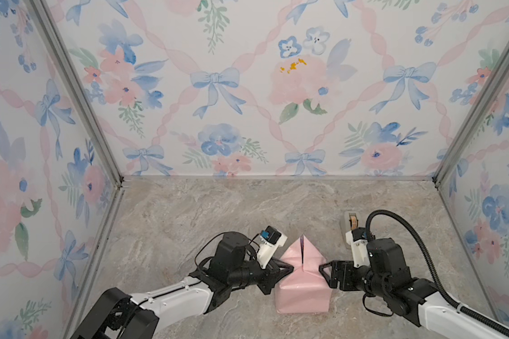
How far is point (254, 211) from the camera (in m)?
1.156
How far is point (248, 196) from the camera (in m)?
1.203
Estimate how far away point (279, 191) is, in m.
1.218
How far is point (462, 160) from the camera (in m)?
1.168
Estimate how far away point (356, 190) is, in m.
1.226
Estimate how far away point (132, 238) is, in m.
1.077
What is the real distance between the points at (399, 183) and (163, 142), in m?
0.866
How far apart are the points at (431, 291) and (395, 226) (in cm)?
53.6
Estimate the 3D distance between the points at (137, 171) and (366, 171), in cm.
86.8
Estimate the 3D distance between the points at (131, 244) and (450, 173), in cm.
114.1
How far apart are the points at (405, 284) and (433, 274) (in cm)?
9.0
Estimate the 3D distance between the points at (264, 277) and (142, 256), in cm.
45.0
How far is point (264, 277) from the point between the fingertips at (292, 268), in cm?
10.4
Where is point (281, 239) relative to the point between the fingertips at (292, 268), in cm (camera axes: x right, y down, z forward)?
-3.3, -8.1, -7.6
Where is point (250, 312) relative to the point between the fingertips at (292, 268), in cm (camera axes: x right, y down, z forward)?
-10.7, 13.0, 7.2
